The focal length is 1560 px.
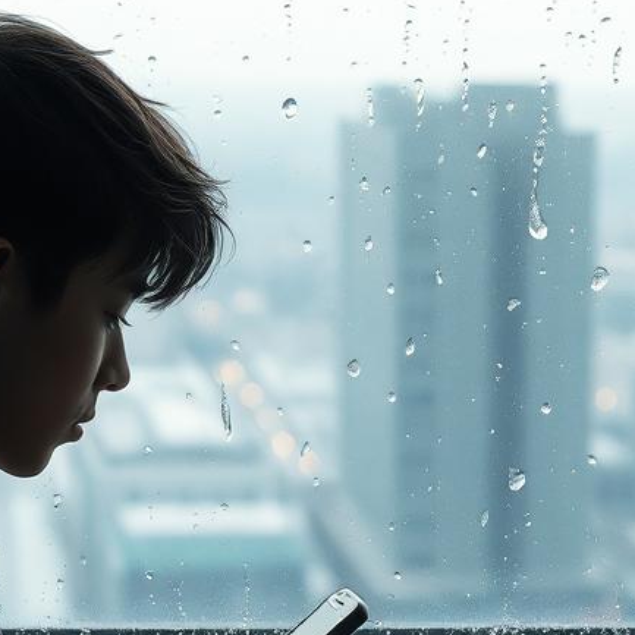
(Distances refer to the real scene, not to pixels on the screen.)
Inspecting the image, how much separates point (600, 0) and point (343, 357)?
1.32ft

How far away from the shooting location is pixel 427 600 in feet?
4.96

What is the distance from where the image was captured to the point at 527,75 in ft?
4.85

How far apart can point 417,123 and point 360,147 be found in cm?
6

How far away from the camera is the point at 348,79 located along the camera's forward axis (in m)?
1.47

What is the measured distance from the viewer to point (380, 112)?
1.48 meters

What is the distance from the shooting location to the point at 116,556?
59.4 inches

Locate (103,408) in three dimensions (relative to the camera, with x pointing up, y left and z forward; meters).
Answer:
(-0.09, 0.21, 1.50)

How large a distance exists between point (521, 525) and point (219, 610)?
0.31 m

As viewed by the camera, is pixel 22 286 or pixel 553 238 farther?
pixel 553 238

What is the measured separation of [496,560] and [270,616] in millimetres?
228

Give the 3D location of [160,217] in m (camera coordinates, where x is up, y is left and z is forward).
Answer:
(0.06, 0.09, 0.90)

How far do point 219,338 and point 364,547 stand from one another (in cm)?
25

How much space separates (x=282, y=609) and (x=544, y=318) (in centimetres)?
38

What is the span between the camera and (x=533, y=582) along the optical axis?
151cm

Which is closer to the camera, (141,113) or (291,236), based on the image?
(141,113)

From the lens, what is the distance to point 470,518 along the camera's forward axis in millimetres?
1506

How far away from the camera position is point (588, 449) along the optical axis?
1.50 metres

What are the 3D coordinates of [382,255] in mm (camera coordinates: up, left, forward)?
(57, -61, 1492)

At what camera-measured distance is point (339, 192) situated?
149 centimetres

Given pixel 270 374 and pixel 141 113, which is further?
pixel 270 374
